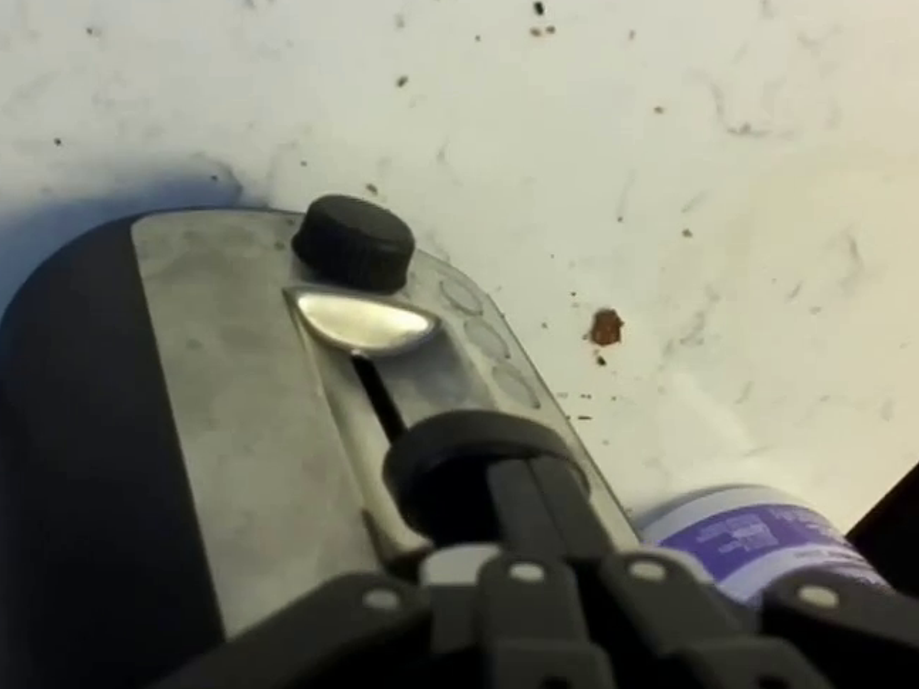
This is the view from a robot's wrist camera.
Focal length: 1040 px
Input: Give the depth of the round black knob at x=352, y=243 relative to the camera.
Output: 240 millimeters
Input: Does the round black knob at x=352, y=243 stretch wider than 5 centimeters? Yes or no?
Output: no
